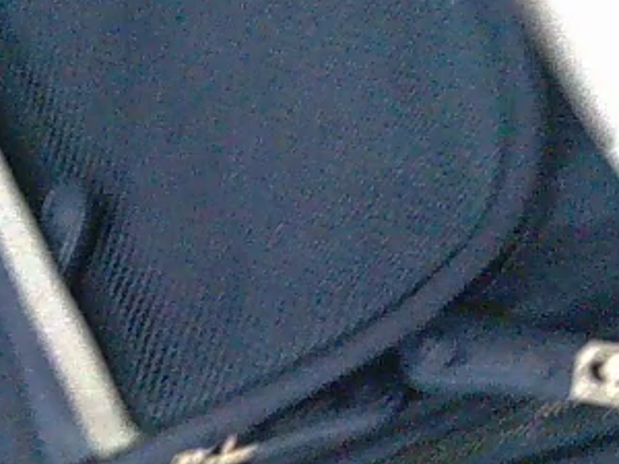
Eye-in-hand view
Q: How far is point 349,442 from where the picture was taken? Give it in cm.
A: approximately 14.4 centimeters
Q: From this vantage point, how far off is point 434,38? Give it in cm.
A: approximately 13.3 centimeters
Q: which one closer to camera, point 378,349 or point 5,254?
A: point 378,349
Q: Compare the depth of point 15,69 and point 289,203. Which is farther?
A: point 15,69
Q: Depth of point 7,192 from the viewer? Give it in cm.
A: approximately 16.5 centimeters
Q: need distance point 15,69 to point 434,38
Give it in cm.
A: approximately 9.2 centimeters
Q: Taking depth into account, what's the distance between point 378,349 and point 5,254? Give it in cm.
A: approximately 8.0 centimeters
